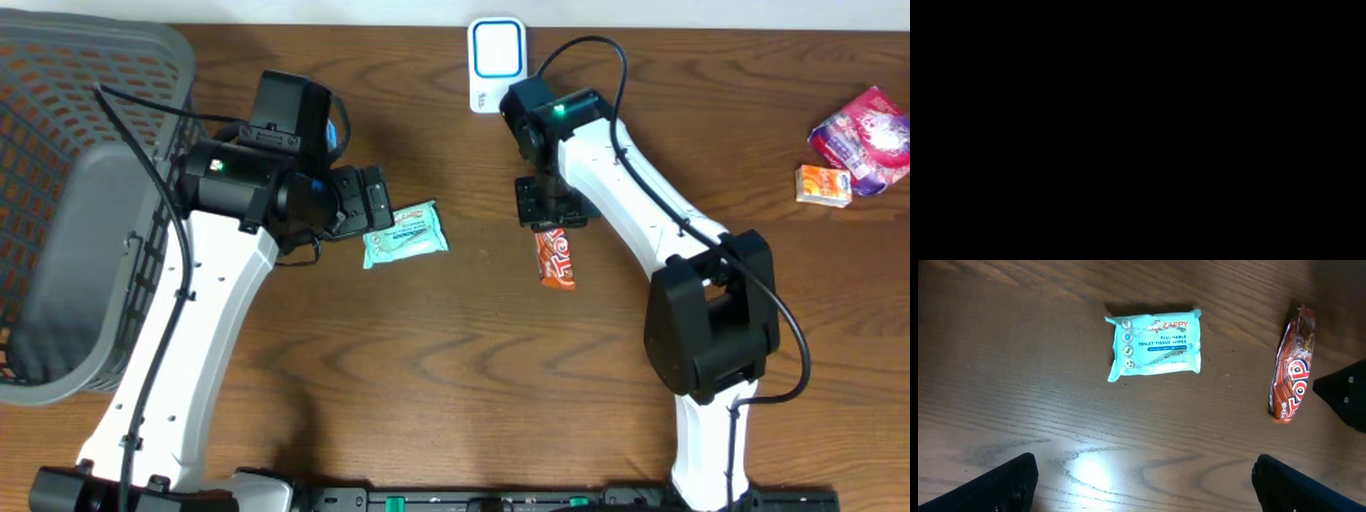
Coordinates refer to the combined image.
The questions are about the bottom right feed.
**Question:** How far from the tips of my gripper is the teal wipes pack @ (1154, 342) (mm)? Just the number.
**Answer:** 199

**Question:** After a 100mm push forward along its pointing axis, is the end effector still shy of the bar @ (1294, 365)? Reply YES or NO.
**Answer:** YES.

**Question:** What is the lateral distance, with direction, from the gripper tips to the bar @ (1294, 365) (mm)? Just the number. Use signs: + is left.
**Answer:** -224

